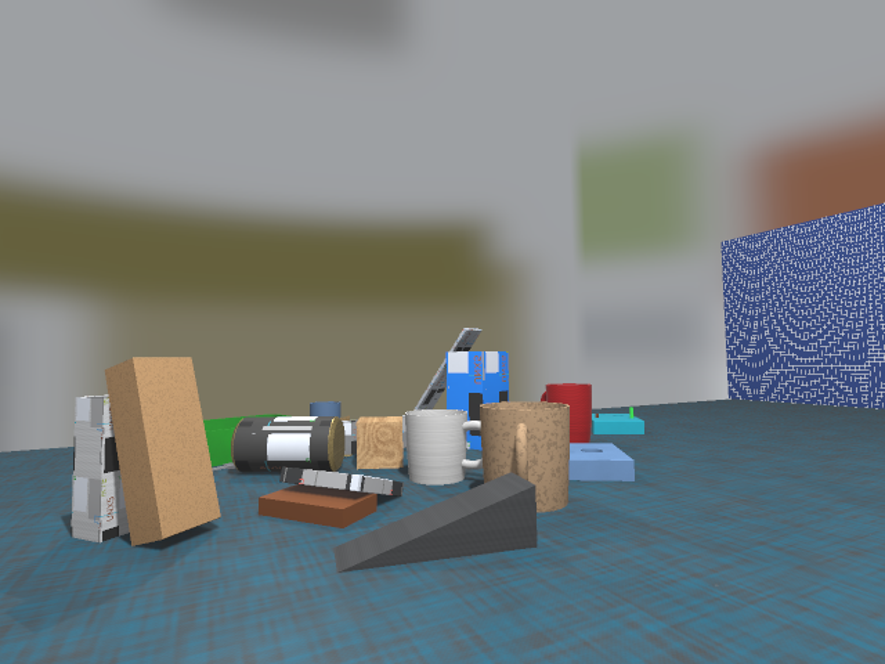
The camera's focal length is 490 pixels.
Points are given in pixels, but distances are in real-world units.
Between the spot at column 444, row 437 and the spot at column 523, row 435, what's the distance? About 143 mm
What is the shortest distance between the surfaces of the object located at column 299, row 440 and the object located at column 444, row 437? About 87 mm
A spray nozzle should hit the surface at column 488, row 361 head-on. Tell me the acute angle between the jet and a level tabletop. About 0 deg
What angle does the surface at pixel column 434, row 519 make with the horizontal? About 17 deg
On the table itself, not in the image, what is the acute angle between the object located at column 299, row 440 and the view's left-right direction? About 3 deg
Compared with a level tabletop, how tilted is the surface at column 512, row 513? About 90 deg
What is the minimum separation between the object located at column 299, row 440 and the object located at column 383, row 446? About 16 mm
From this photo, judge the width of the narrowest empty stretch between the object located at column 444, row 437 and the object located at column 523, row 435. About 20 mm
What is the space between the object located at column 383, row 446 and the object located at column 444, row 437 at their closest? About 35 mm
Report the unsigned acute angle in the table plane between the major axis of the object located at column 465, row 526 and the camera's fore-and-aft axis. About 74 deg
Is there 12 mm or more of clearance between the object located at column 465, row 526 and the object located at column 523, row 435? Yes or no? No
